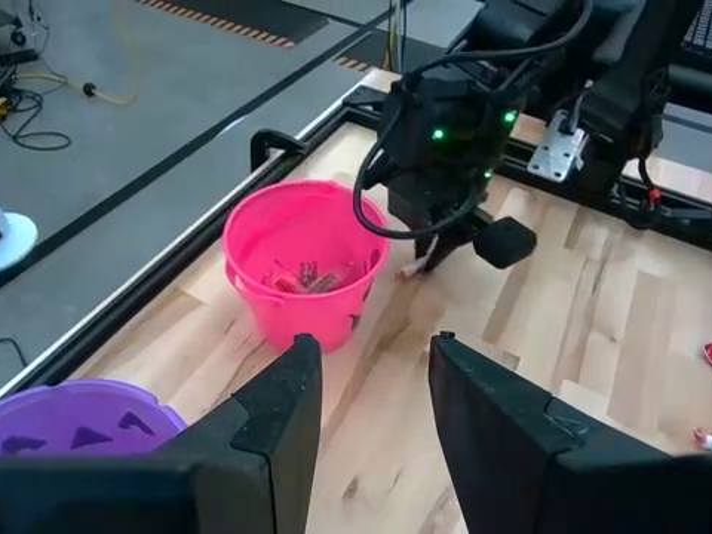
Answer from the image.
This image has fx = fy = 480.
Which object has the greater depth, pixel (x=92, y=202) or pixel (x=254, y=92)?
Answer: Pixel (x=254, y=92)
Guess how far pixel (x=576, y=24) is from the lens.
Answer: Approximately 0.39 meters
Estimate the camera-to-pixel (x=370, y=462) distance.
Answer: Approximately 0.41 meters
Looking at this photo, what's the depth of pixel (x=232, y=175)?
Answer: Approximately 1.99 meters
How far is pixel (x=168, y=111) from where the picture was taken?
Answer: Approximately 2.30 meters
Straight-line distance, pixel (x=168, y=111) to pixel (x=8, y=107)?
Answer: Approximately 0.76 meters
